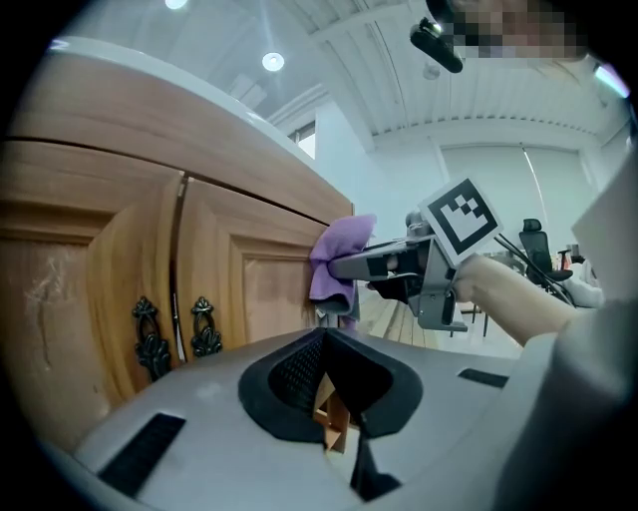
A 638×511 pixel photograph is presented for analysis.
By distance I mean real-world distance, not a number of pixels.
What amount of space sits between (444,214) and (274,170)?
16.4 cm

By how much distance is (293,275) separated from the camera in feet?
0.544

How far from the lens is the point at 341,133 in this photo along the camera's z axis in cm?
259.2

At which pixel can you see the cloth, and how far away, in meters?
(342, 236), 0.181 meters

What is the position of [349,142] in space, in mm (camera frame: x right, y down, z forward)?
(547, -2177, 2498)

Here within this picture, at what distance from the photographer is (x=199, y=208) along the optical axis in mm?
82

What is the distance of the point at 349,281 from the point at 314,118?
5.012 m

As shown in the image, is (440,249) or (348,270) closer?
(440,249)

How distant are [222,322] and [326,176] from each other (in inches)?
9.37

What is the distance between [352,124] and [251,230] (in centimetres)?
255.4

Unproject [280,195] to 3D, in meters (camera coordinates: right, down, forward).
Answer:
(-0.041, -0.061, 0.144)

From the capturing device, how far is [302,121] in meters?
3.460

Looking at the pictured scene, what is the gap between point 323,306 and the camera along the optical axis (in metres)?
0.181

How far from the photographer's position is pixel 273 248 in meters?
0.139

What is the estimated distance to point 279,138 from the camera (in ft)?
0.469

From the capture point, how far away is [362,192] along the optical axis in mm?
2378

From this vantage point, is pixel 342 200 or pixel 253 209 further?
pixel 342 200

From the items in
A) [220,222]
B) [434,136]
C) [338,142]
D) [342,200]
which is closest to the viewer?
[220,222]
